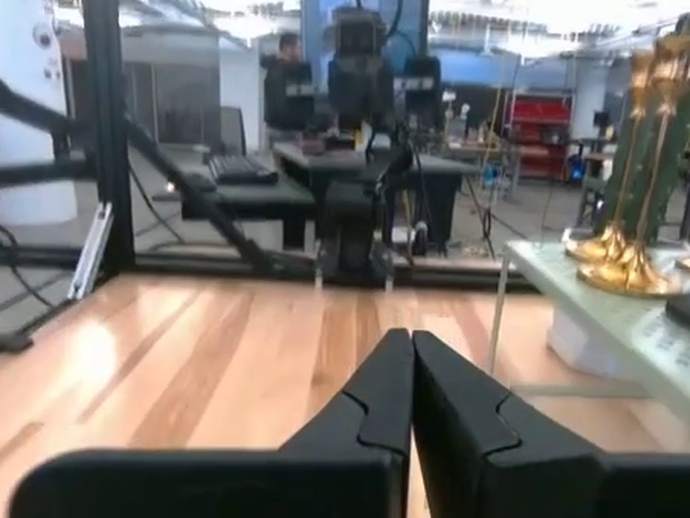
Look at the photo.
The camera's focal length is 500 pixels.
Input: Find which of the point at x=667, y=61 and the point at x=51, y=413 lies farther from the camera.
a. the point at x=667, y=61
b. the point at x=51, y=413
Output: b
Input: how far away is the point at x=234, y=361 from the camera in this shot
a. 20.5 inches
b. 11.9 inches
Output: a
Input: What depth does the camera see the point at x=475, y=25 at?
a. 167.5 inches
b. 98.4 inches
Output: a
Input: Is the point at x=414, y=358 more than 6.8 inches from where the picture was taken?
a. Yes
b. No
Output: b
Input: Work out how far the point at x=475, y=25 is from the point at x=667, y=61.
a. 176.4 inches
b. 323.9 inches
Output: a
Input: Is the point at x=121, y=123 less than 50 inches from the camera?
a. No
b. Yes
Output: b
Input: What's the range from the camera to the point at x=216, y=330?
a. 14.0 inches
b. 23.2 inches
Output: b
